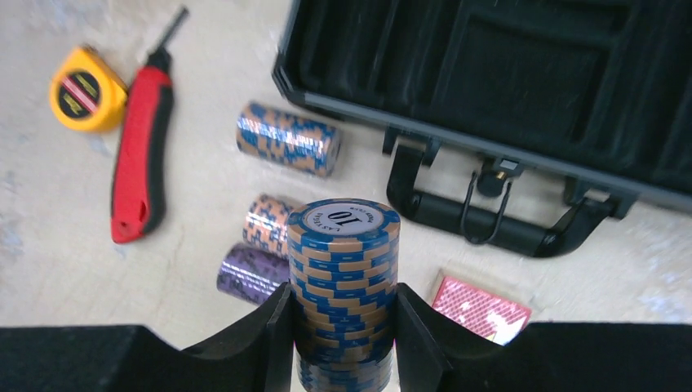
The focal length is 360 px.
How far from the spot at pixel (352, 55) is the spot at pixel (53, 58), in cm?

26.5cm

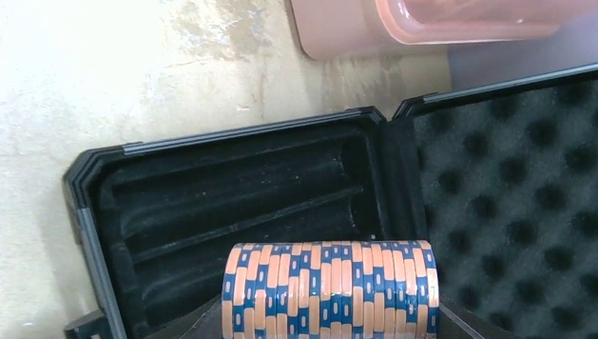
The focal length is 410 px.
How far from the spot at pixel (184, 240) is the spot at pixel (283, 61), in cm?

15.8cm

